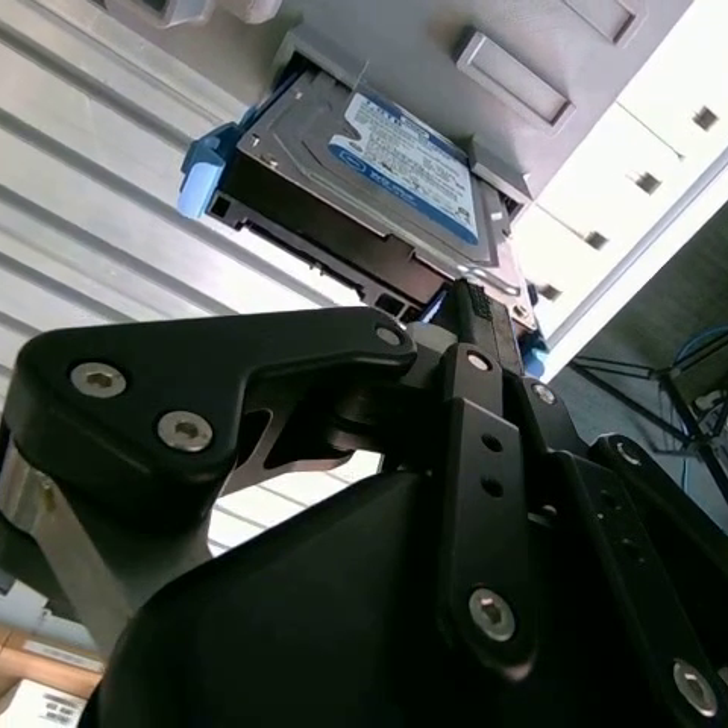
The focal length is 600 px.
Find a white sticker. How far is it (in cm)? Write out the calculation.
Pixel: (398, 152)
Opposite edges: (344, 118), (474, 203)
Span in the image = √((474 - 344)² + (203 - 118)²) = 155 px
Actual span ≈ 5.8 cm
Depth = focal length · actual span / span in the image = 600 · 5.8 / 155 = 22.5 cm
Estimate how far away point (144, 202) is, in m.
0.32
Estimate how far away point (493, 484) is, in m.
0.09
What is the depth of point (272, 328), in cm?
9.9
